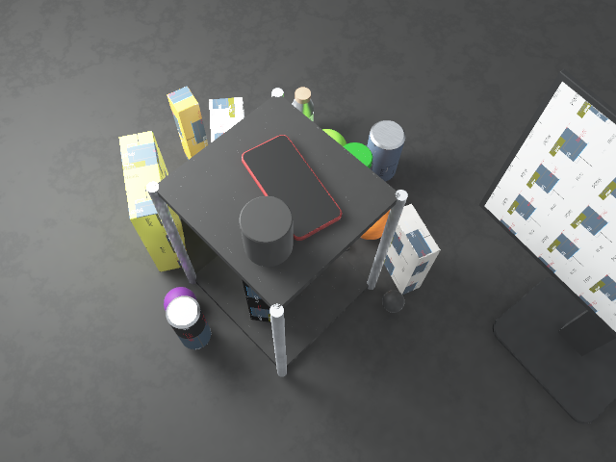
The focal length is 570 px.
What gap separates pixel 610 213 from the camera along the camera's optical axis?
2.392 ft

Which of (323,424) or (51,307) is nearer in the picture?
(323,424)

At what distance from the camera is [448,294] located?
1.041m

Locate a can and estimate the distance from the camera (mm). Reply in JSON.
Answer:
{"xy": [386, 147], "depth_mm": 1035}

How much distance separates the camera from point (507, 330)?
100.3cm

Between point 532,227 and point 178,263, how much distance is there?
23.76 inches

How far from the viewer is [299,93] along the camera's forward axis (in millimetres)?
1078

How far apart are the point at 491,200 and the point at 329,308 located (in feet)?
1.081

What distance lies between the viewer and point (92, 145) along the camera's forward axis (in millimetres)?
1166

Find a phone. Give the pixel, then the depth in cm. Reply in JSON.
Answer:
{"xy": [292, 185], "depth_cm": 73.9}

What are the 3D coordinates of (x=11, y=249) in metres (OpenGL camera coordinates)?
(-0.552, -0.035, -1.061)

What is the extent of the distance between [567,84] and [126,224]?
2.591 feet

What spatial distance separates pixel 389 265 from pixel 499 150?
1.204 ft

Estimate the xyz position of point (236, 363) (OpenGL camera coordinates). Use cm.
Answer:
(-12.3, -22.7, -97.8)

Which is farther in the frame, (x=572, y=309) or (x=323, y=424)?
(x=572, y=309)

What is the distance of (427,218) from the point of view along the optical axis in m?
1.109

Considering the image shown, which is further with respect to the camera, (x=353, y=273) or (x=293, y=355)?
(x=353, y=273)

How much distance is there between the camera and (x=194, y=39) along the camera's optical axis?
4.257 feet

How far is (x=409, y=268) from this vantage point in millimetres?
945
